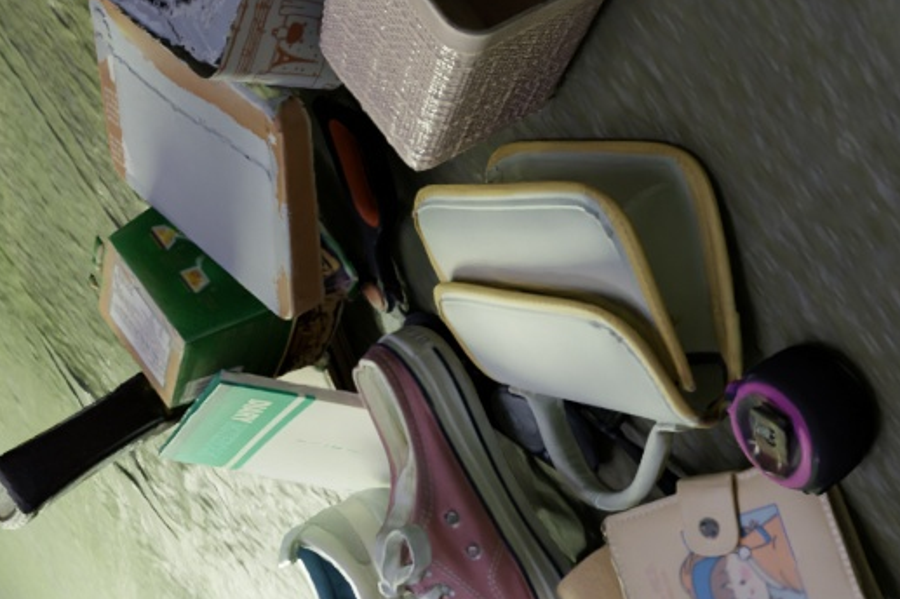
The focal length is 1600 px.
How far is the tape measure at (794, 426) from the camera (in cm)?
65.1
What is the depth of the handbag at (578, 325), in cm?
72.3
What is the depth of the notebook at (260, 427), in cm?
95.7
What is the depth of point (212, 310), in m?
0.87
